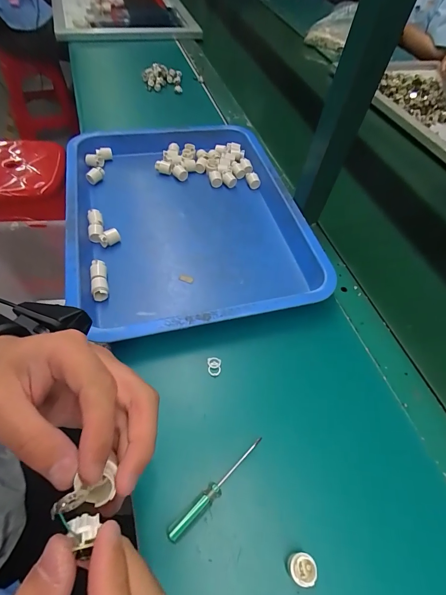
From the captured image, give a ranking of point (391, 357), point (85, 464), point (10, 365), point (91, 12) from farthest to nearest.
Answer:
point (91, 12), point (391, 357), point (10, 365), point (85, 464)

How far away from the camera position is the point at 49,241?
3.246 feet

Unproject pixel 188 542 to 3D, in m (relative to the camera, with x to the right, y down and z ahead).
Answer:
(-0.031, 0.215, 0.283)

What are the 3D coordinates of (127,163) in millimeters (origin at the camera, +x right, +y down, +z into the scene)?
(-180, -251, 604)

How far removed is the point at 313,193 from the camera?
1.662 ft

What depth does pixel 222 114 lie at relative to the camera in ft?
2.51

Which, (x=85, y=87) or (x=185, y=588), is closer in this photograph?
(x=185, y=588)

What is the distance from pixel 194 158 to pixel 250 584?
60.5cm

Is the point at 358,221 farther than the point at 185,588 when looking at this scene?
Yes

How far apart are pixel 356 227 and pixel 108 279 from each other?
1.317 ft

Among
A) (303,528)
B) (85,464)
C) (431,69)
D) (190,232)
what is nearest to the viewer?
(85,464)

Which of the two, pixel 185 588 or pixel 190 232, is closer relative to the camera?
pixel 185 588

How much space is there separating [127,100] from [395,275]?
890mm

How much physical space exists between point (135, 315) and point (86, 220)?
0.18 meters

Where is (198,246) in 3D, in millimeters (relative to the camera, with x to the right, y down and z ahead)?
(-37, -76, 478)

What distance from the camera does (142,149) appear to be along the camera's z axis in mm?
602

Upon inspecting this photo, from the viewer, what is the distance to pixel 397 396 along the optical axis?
1.244 feet

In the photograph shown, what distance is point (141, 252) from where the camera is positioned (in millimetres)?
478

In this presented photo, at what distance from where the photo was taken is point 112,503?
0.16 metres

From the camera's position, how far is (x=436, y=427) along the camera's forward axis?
360mm

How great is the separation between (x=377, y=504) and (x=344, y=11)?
1.44 m

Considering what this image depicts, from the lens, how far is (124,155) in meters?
0.59

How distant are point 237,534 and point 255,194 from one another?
0.50 m
